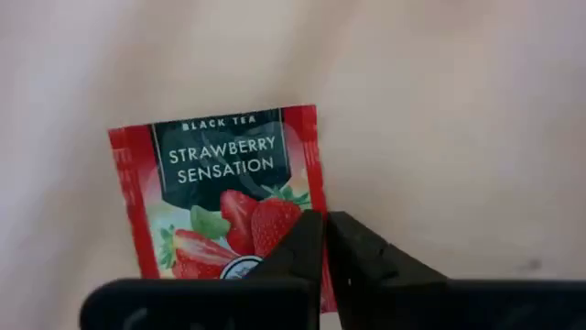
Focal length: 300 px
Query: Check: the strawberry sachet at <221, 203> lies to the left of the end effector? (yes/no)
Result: Yes.
